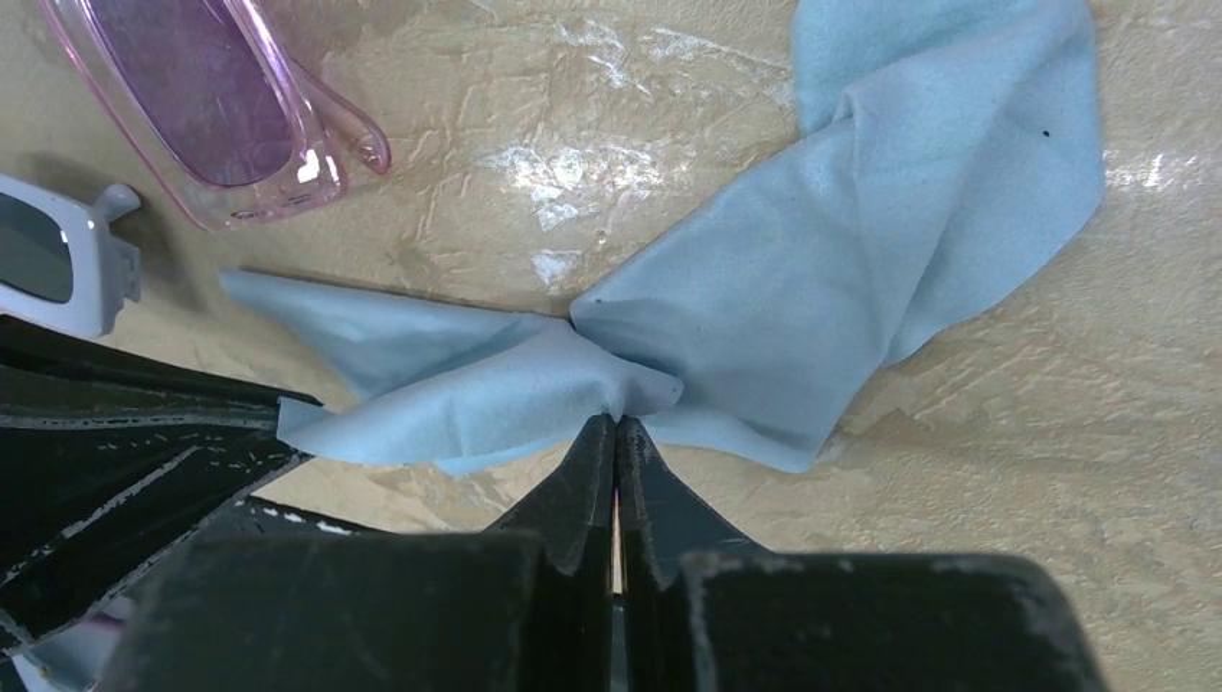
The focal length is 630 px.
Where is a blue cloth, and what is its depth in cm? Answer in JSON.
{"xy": [865, 216], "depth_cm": 10.2}
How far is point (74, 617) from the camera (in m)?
0.147
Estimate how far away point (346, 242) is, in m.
0.174
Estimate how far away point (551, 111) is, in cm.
13.2
